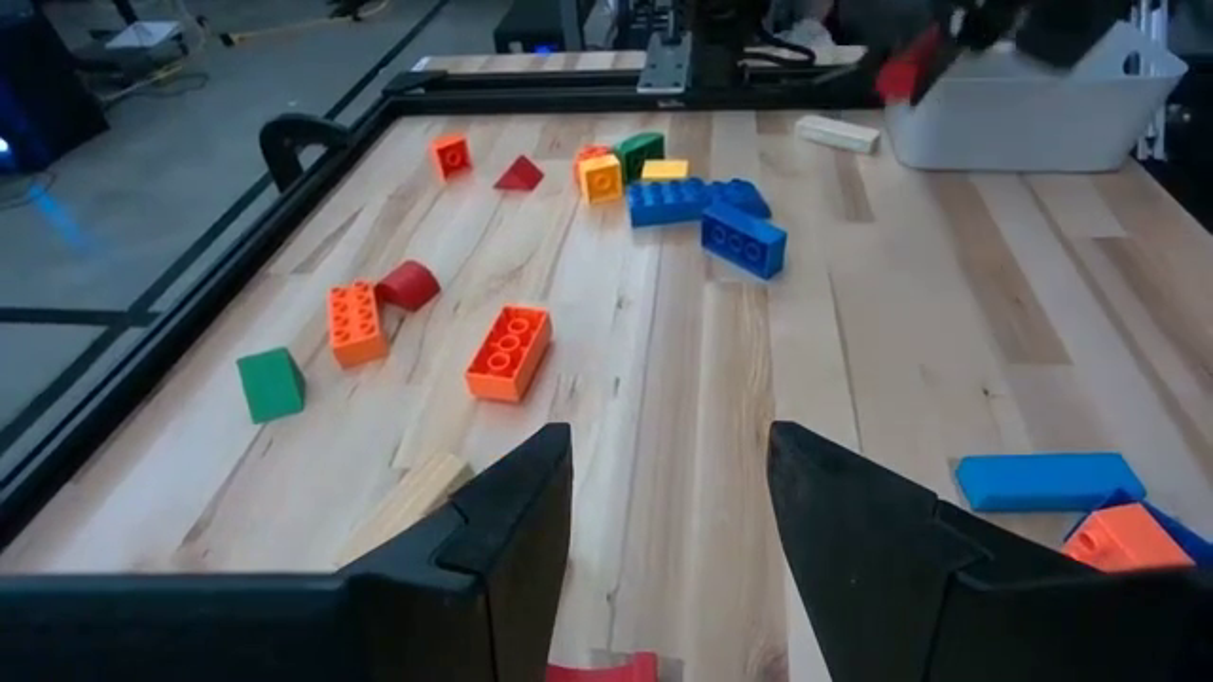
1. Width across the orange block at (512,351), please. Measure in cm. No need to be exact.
4
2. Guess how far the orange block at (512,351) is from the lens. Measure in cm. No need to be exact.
37
